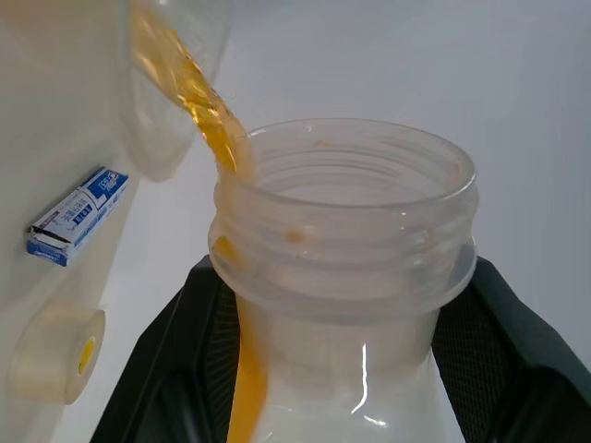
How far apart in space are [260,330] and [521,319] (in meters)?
0.048

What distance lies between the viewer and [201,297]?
0.221 ft

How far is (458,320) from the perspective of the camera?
7.3cm

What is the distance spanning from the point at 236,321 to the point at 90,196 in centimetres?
35.0

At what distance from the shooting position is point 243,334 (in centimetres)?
7.7

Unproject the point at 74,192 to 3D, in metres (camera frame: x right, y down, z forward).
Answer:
(-0.217, -0.028, 0.363)

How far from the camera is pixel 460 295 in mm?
74

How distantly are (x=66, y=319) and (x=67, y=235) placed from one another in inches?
5.07

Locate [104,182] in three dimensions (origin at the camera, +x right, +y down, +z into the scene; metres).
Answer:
(-0.204, -0.042, 0.398)

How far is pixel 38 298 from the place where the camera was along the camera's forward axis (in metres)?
0.356

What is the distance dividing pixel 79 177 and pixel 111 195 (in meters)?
0.035

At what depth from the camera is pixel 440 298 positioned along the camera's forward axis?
0.072 meters

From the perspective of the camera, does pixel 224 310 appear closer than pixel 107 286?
Yes

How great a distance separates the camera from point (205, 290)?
69mm

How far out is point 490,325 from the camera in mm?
65

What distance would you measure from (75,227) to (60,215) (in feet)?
0.056

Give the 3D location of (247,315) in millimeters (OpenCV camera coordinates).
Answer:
(-8, 19, 72)

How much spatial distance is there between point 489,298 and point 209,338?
0.052 meters

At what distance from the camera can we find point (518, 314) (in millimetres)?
65
